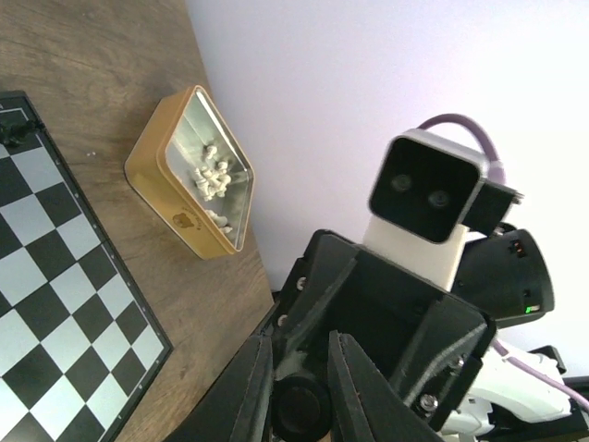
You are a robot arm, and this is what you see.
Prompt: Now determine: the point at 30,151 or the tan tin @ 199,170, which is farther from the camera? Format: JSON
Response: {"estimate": "tan tin @ 199,170"}

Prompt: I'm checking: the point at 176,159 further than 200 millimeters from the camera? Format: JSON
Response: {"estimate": true}

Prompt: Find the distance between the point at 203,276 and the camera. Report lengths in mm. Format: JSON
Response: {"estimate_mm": 515}

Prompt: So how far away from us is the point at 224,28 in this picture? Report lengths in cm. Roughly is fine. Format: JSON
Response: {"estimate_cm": 71}

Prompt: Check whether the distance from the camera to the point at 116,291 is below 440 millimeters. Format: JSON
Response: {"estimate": true}

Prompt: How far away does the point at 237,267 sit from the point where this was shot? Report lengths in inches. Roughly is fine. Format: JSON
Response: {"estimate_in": 24}

